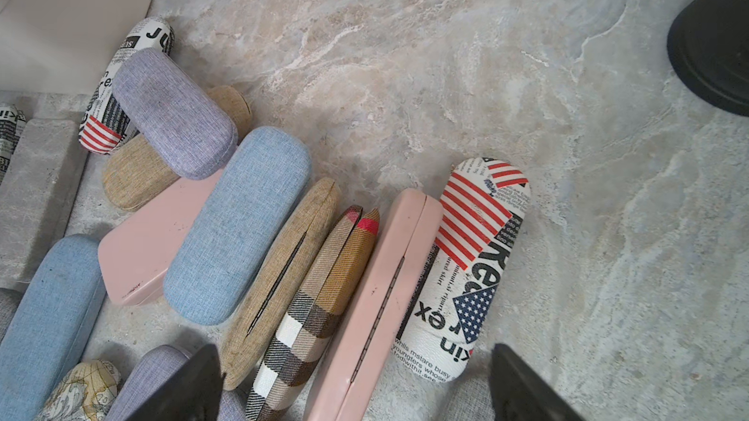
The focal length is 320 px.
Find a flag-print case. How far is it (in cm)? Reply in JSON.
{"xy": [471, 257], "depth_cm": 23.0}
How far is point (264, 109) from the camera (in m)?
0.346
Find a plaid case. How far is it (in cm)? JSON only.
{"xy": [316, 306], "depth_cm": 22.1}
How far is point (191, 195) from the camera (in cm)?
29.7
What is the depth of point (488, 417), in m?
0.219
